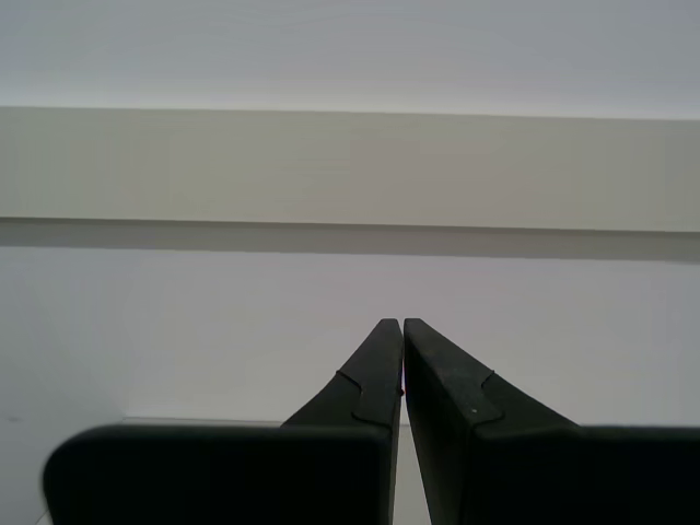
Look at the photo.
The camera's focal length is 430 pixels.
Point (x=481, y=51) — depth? 472 mm
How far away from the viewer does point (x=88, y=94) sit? 474 mm
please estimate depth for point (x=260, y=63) 470 mm
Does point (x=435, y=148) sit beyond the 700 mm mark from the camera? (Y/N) N
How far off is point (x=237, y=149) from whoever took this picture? 456 mm
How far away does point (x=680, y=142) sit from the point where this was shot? 467 mm
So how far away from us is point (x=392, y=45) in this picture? 468 mm
